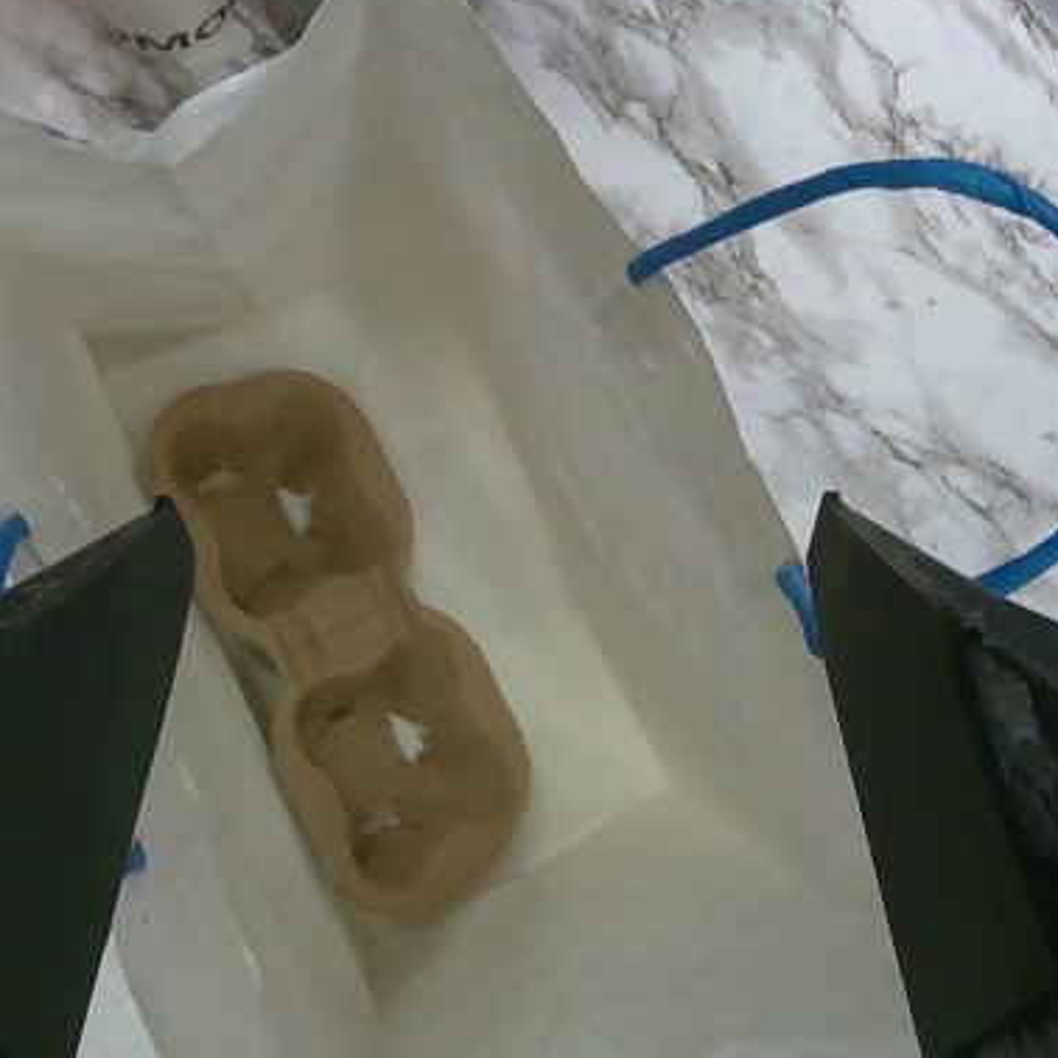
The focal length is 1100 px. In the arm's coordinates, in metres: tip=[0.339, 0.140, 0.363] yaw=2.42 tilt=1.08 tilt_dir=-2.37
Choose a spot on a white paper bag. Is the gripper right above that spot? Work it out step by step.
White paper bag: pixel (687, 790)
Spot straight below the gripper: (414, 591)
Gap right in the image ≈ 0.119 m
Gap up in the image ≈ -0.085 m
Image right, in the arm's axes = (cos(yaw), sin(yaw)) = (cos(2.42), sin(2.42)) = (-0.751, 0.661)
Image up, in the arm's axes = (-sin(yaw), cos(yaw)) = (-0.661, -0.751)
Move = gap right * image right + gap up * image up = 0.119 * (-0.751, 0.661) + (-0.085) * (-0.661, -0.751) = (-0.033, 0.142) m
Goal = tip + move = (0.339, 0.140) + (-0.033, 0.142) = (0.306, 0.282) m
Distance to move = sqrt((-0.033)^2 + 0.142^2) = 0.146 m
Lined up (within 0.02 m)? 0.146 >= 0.02, so no
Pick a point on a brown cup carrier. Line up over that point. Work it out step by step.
Brown cup carrier: pixel (401, 757)
Spot straight below the gripper: (414, 591)
Gap right in the image ≈ -0.004 m
Gap up in the image ≈ -0.068 m
Image right, in the arm's axes = (cos(yaw), sin(yaw)) = (cos(2.42), sin(2.42)) = (-0.751, 0.661)
Image up, in the arm's axes = (-sin(yaw), cos(yaw)) = (-0.661, -0.751)
Move = gap right * image right + gap up * image up = -0.004 * (-0.751, 0.661) + (-0.068) * (-0.661, -0.751) = (0.048, 0.048) m
Goal = tip + move = (0.339, 0.140) + (0.048, 0.048) = (0.387, 0.188) m
Distance to move = sqrt(0.048^2 + 0.048^2) = 0.068 m
Lined up before the move (within 0.02 m)? 0.068 >= 0.02, so no
